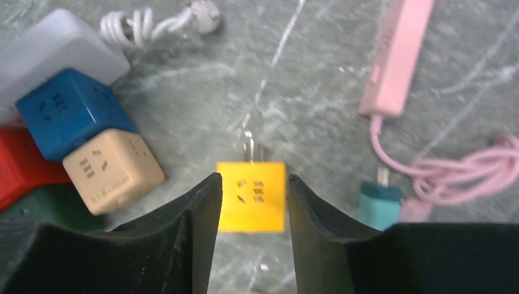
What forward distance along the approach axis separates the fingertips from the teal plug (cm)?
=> Roughly 4.4 centimetres
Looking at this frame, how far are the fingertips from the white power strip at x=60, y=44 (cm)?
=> Roughly 19.6 centimetres
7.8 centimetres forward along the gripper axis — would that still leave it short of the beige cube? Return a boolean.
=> False
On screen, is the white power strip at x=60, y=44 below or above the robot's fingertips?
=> Above
